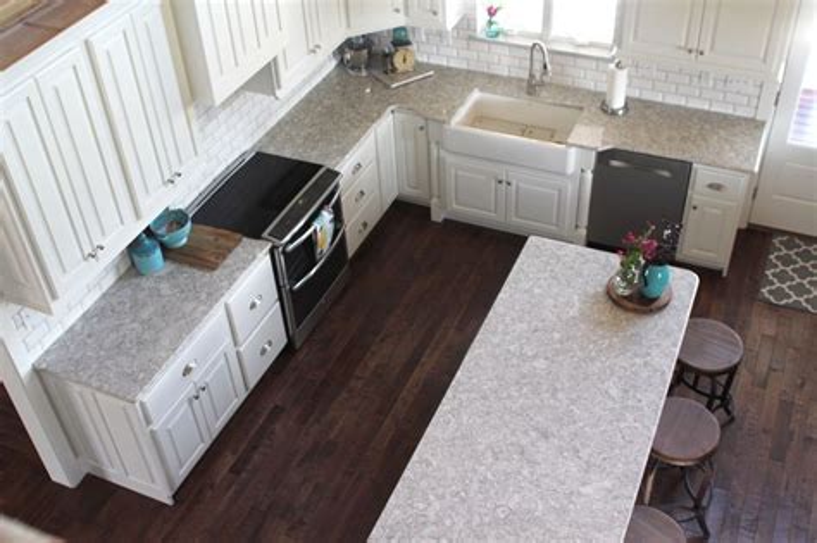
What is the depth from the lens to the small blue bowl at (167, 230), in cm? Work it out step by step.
Opposite edges: (148, 228), (191, 228)
Real size across the view ≈ 23.9 cm
Size in the image = 191 − 148 = 43 px
Focal length ≈ 900 px
Distance from the camera = focal length × real size / size in the image = 900 × 23.9 / 43 = 500.2 cm
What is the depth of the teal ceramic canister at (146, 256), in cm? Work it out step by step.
Opposite edges: (141, 232), (156, 273)
Real size across the view ≈ 23.1 cm
Size in the image = √((156 − 141)² + (273 − 232)²) = 44 px
Distance from the camera = focal length × real size / size in the image = 900 × 23.1 / 44 = 472.5 cm
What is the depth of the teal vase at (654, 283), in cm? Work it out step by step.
Opposite edges: (656, 264), (656, 299)
Real size across the view ≈ 16.9 cm
Size in the image = 299 − 264 = 35 px
Distance from the camera = focal length × real size / size in the image = 900 × 16.9 / 35 = 434.6 cm
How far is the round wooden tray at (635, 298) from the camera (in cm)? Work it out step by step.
Opposite edges: (605, 291), (670, 302)
Real size across the view ≈ 31.5 cm
Size in the image = √((670 − 605)² + (302 − 291)²) = 66 px
Distance from the camera = focal length × real size / size in the image = 900 × 31.5 / 66 = 429.5 cm
